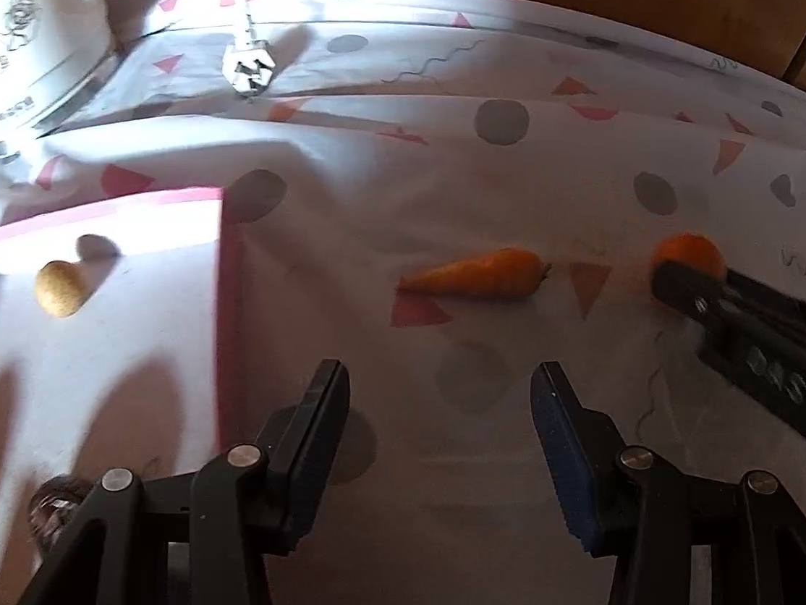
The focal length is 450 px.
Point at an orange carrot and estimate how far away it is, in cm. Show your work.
Pixel: (479, 275)
Endpoints: (407, 274), (548, 274)
Apparent size = 548 - 407 = 141 px
True size ~ 5.9 cm
Distance from the camera = focal length * true size / apparent size = 450 * 5.9 / 141 = 18.8 cm
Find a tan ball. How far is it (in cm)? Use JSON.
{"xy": [61, 288], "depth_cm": 13.7}
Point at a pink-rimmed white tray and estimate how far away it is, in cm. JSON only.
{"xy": [81, 364], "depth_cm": 13.7}
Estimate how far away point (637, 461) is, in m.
0.071
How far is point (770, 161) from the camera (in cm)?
25.7
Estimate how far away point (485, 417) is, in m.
0.154
